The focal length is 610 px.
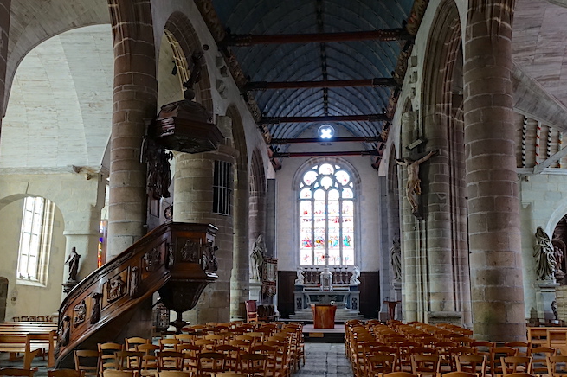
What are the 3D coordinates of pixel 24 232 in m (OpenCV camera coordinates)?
(-8.15, 1.38, 19.45)

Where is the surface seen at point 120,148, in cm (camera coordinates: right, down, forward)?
(-252, -62, 958)

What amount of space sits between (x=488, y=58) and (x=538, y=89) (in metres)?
6.09

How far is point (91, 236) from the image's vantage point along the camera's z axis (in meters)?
17.3

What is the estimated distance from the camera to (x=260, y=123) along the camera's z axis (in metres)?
22.8

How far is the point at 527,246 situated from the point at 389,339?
1404cm

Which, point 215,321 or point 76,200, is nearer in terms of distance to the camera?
point 215,321

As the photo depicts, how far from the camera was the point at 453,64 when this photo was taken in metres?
13.7

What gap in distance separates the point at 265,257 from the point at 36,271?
8553 millimetres

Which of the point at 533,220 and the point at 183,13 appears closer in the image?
the point at 183,13

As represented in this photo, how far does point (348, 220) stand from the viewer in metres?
30.5

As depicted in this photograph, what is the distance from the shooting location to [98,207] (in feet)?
58.3

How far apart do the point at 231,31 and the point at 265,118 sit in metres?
6.99

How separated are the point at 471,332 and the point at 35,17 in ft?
29.8

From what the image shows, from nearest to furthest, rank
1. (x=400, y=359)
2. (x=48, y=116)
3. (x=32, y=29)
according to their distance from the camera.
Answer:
(x=400, y=359)
(x=32, y=29)
(x=48, y=116)

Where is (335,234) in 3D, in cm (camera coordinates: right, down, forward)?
(258, 230, 3043)

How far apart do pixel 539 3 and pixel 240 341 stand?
367 inches

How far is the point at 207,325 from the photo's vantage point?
34.8 ft

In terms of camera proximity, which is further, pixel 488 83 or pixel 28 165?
pixel 28 165

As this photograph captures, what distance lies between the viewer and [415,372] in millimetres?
5734

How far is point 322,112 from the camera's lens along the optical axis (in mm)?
29767

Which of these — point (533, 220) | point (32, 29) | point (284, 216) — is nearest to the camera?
point (32, 29)

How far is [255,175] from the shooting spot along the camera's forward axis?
24920mm
